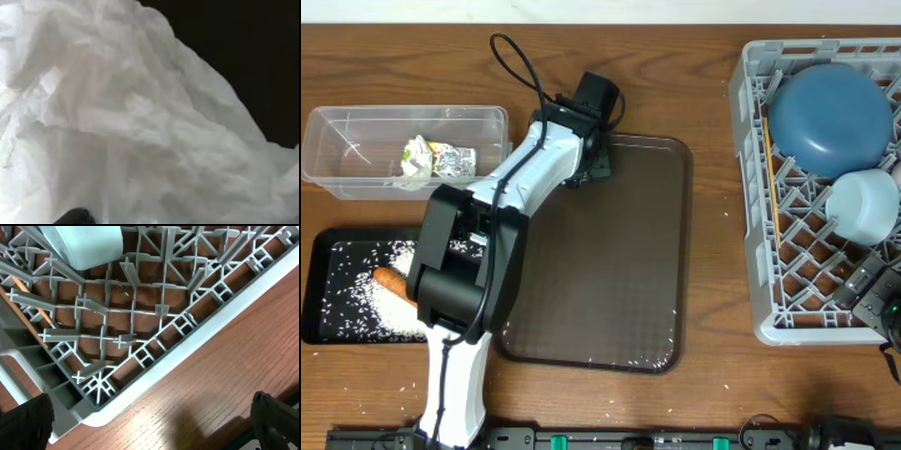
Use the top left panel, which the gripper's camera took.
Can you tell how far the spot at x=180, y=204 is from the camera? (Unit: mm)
93 millimetres
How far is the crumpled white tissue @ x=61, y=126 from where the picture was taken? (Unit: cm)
9.3 centimetres
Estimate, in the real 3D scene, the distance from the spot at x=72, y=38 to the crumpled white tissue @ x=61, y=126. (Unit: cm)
1.7 centimetres
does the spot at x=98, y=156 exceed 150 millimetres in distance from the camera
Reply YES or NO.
NO
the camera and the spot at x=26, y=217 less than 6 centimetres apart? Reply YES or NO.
NO
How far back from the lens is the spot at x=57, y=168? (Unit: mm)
94 millimetres
